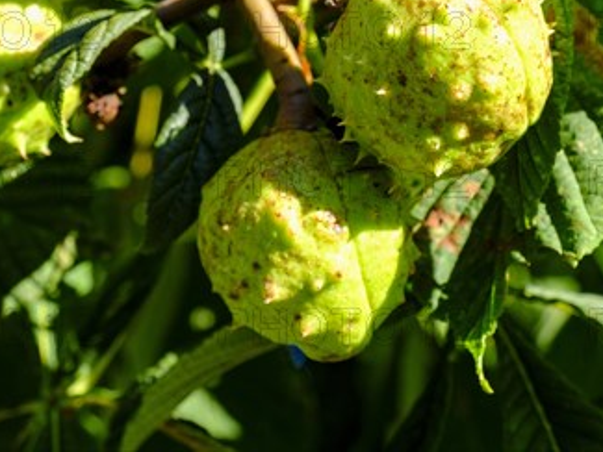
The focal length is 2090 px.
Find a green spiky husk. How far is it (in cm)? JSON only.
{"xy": [440, 58], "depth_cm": 41.9}
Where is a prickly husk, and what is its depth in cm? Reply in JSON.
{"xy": [305, 243], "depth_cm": 43.8}
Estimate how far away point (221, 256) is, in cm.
44.6
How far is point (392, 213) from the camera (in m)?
0.450
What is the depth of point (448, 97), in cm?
41.9
